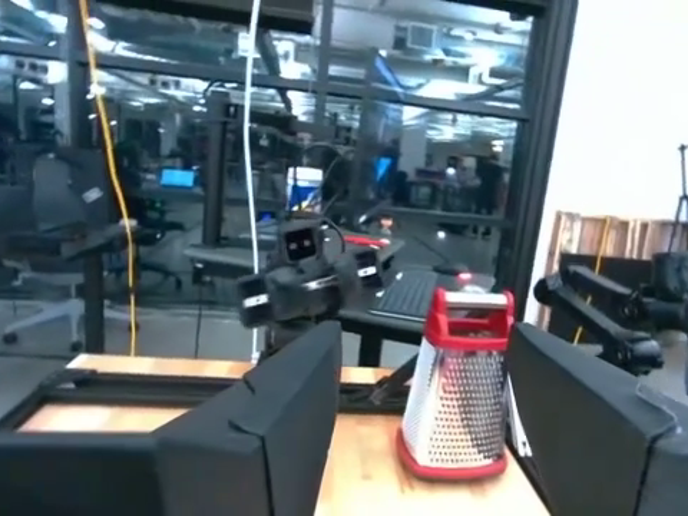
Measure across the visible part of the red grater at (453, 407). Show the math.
Actual size ~ 25.3 cm
Edges: (449, 478), (460, 292)
Size in the image = sqrt((460 - 449)**2 + (478 - 292)**2) = 186 px
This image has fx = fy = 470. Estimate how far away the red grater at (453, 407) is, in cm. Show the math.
Distance from the camera = focal length * actual size / size in the image = 470 * 25.3 / 186 = 63.9 cm
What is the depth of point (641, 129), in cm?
301.7
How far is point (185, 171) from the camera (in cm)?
338.4
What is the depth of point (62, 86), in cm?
305.8
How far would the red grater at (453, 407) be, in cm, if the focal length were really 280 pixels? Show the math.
Distance from the camera = focal length * actual size / size in the image = 280 * 25.3 / 186 = 38.1 cm
